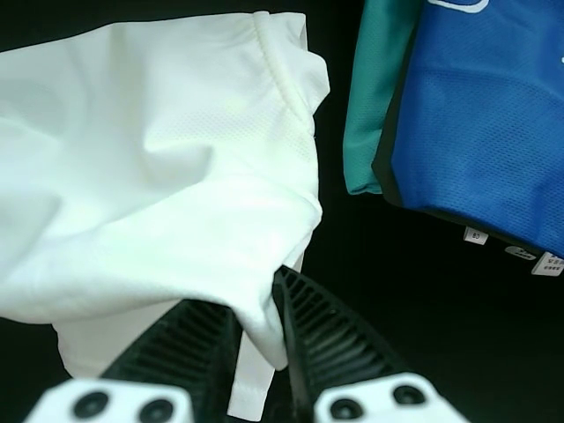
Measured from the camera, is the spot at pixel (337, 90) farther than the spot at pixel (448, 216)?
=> Yep.
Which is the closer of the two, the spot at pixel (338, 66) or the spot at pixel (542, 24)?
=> The spot at pixel (542, 24).
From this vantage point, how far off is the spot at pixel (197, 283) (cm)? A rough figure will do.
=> 12 cm.
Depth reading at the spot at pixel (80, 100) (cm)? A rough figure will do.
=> 19 cm.
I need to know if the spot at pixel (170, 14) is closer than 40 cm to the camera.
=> Yep.
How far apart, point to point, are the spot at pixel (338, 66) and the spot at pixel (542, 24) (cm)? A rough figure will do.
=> 10 cm.
